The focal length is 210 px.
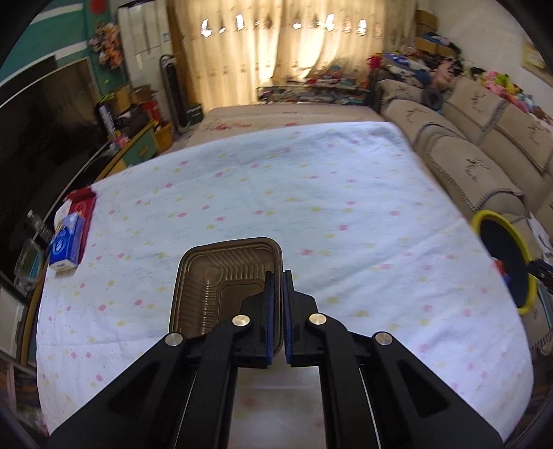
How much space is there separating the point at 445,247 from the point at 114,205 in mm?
425

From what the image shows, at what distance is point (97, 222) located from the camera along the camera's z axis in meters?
0.224

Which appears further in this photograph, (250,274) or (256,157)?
(256,157)

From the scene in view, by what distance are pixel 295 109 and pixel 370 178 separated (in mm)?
1922

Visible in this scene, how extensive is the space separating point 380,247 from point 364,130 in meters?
0.224

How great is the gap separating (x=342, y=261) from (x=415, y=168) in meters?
0.222

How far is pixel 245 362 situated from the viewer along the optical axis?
6.4 cm

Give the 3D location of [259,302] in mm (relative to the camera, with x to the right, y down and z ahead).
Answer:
(-7, 34, 92)

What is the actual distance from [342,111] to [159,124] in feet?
5.998

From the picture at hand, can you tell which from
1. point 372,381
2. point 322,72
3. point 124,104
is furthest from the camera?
point 322,72

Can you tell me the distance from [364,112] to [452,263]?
7.092 ft

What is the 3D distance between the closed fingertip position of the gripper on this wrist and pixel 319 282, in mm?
55

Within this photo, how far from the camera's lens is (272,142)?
0.928 feet

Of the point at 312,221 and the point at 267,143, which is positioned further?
the point at 267,143

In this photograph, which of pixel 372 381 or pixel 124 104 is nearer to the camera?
pixel 372 381

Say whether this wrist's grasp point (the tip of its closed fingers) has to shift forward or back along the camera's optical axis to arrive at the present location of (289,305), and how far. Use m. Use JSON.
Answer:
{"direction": "back", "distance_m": 0.041}

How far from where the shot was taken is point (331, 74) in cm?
200.5

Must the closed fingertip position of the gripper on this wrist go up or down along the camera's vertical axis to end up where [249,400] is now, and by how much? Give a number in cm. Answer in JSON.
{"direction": "down", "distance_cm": 8.5}

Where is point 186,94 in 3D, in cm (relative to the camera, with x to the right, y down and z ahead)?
(-98.9, -149.1, 188.6)

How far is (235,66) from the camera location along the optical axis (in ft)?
6.321

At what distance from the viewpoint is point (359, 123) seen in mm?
314

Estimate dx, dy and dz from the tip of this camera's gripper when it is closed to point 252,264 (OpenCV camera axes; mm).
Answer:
(-14, -12, 3)

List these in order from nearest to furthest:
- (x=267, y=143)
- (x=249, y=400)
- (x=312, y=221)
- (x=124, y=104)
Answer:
(x=249, y=400) < (x=312, y=221) < (x=267, y=143) < (x=124, y=104)

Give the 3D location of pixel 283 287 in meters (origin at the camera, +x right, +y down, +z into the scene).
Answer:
(0.005, 0.030, 0.104)

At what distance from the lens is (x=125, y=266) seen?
182 mm

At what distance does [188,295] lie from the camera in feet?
0.410

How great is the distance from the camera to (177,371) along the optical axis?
0.054 m
